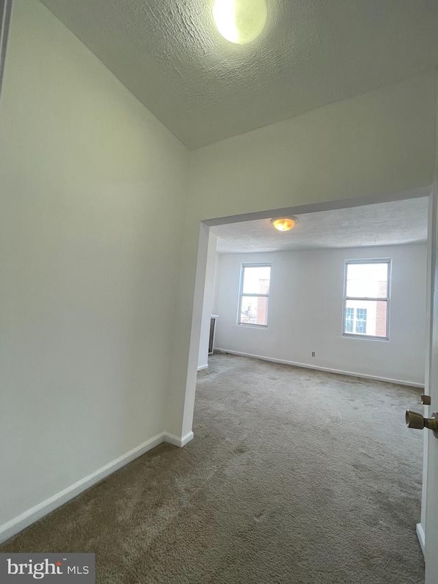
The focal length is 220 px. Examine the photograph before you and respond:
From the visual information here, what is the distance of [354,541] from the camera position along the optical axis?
4.13 feet

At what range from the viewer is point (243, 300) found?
6219mm

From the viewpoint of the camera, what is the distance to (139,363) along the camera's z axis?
1783 millimetres

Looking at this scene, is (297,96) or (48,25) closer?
(48,25)

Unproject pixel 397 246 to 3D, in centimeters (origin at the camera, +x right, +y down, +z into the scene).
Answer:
(355, -90, 445)

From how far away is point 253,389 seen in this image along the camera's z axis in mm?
3543

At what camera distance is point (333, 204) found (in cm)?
155

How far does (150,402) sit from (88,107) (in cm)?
216

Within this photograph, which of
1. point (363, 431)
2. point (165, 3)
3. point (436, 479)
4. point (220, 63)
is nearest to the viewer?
point (436, 479)

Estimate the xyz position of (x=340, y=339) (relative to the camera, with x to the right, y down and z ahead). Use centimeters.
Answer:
(263, 102, 484)

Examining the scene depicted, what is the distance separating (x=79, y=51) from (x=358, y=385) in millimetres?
5365

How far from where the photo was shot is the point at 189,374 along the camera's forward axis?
2.02 m

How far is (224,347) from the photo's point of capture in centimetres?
627

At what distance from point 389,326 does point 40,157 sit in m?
5.60

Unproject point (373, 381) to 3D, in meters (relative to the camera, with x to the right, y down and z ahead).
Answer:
(3.02, 1.76, 4.38)

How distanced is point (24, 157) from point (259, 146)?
1.57 meters

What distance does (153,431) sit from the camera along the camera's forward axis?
1.95 meters

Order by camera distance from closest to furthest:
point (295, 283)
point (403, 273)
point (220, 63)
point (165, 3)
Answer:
1. point (165, 3)
2. point (220, 63)
3. point (403, 273)
4. point (295, 283)

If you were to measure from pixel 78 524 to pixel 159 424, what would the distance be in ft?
2.67

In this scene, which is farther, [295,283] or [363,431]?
[295,283]

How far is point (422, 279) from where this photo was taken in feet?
14.1

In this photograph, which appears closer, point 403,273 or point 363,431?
point 363,431

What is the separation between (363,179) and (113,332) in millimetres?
1951
